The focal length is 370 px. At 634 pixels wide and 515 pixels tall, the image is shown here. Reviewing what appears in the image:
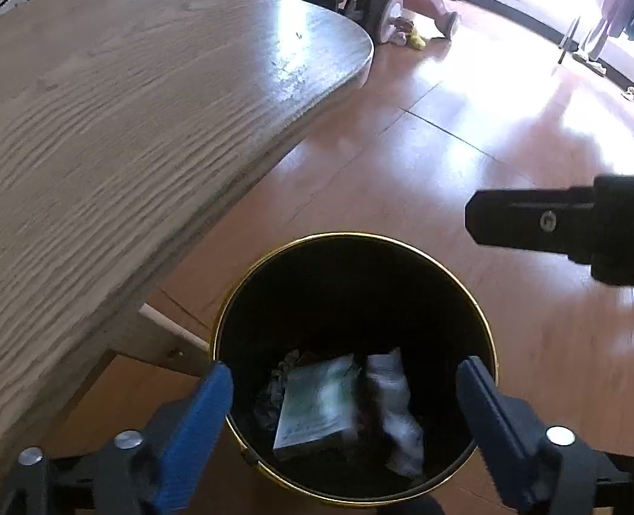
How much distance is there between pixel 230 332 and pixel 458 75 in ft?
4.535

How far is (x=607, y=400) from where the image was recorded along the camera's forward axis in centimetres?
57.0

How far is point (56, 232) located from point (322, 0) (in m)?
1.071

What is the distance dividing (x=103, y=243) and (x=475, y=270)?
725mm

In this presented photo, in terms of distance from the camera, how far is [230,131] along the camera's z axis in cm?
13.8

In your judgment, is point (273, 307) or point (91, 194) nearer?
point (91, 194)

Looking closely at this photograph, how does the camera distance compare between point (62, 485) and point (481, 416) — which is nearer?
point (62, 485)

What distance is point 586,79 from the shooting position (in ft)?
6.104

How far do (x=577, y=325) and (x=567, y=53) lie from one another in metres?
2.677

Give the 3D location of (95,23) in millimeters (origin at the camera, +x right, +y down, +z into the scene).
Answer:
(-175, -182, 207)

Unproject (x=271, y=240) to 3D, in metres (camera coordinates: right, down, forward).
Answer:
(-0.083, -0.032, 0.677)

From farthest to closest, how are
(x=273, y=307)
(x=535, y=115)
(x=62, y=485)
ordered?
(x=535, y=115)
(x=273, y=307)
(x=62, y=485)

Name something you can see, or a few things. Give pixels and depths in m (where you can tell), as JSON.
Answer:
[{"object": "green-white packet", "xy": [317, 408]}, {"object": "light wooden table", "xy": [37, 149], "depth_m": 0.121}]

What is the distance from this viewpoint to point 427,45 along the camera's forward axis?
1.412 meters

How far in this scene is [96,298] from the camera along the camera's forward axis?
0.296ft

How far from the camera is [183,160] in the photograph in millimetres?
126

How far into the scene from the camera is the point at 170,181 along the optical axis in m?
0.119

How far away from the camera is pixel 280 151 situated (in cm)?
14.8
